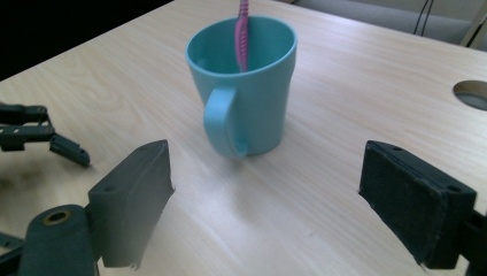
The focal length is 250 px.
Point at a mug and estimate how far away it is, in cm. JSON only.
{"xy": [244, 86], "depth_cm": 17.1}
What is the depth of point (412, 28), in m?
1.378
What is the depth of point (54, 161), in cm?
27.4
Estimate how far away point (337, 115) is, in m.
0.267
